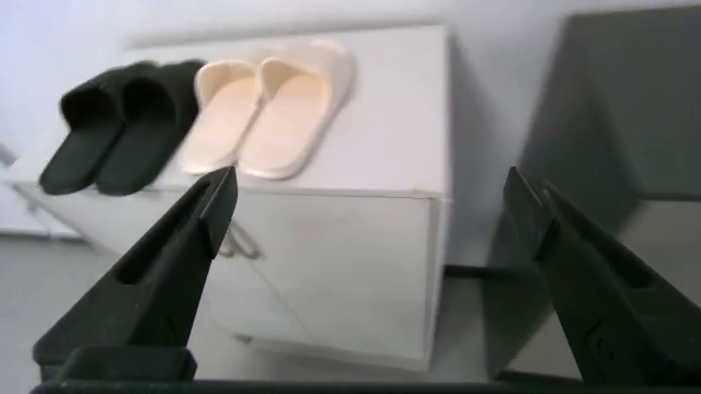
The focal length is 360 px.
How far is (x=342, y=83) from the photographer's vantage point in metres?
0.424

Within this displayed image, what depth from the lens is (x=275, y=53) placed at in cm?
47.2

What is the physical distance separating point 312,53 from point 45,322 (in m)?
1.187

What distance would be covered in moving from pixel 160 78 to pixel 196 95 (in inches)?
1.89

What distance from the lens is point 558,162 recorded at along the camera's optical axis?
475 mm

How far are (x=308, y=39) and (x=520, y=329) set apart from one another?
0.585 meters

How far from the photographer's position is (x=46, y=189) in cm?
39.3

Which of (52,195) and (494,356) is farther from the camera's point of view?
(494,356)

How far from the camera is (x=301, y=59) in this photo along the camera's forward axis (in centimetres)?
44.3

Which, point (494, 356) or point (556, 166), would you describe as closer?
point (556, 166)

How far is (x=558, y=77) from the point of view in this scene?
1.577 feet

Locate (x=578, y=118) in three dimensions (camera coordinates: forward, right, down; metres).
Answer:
(0.419, 0.272, -0.091)

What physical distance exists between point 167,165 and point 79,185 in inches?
3.85

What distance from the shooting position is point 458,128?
61.1 cm

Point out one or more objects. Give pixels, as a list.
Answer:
- cream slippers (268, 104)
- black slippers (115, 125)

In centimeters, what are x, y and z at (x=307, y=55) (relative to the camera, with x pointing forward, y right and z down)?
(45.0, -5.3, -17.8)

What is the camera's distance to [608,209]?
35.4 cm
